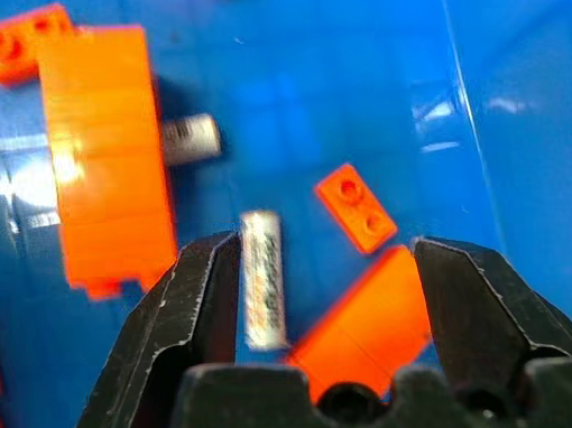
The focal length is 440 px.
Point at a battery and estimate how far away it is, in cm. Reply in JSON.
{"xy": [264, 278], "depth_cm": 14.4}
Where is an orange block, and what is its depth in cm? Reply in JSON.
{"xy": [368, 319], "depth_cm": 14.4}
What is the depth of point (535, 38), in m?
0.140
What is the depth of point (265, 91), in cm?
16.4
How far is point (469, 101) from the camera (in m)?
0.177
